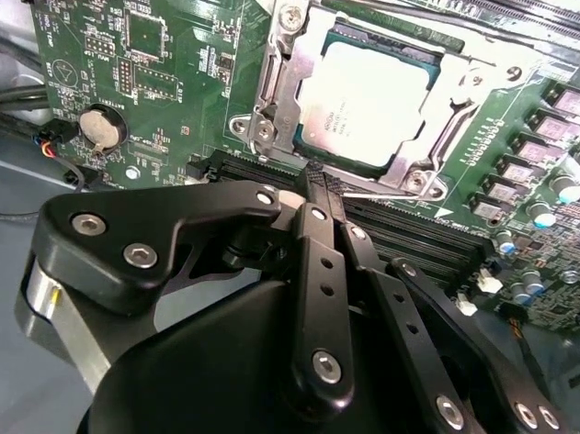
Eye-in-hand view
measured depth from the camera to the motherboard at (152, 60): 0.153 m.
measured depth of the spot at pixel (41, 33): 0.155 m.
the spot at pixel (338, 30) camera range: 0.127 m.
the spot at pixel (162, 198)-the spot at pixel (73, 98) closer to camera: The spot at pixel (162, 198).
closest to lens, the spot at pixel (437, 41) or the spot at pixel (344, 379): The spot at pixel (344, 379).
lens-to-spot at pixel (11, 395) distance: 0.124 m.
